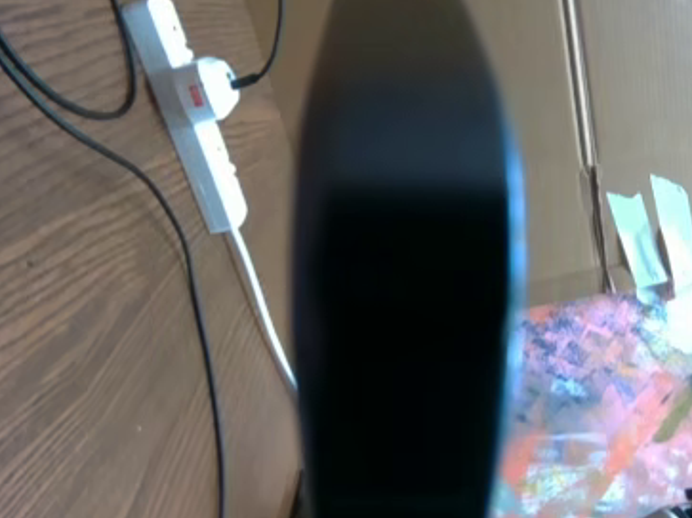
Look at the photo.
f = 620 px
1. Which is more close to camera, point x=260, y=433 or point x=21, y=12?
point x=21, y=12
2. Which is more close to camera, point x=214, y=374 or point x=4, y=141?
point x=4, y=141
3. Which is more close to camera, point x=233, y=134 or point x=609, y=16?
point x=233, y=134
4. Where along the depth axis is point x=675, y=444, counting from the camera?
112.4 cm
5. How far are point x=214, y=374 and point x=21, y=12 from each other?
29.6 cm
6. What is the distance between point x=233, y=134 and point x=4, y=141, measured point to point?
38.1 cm
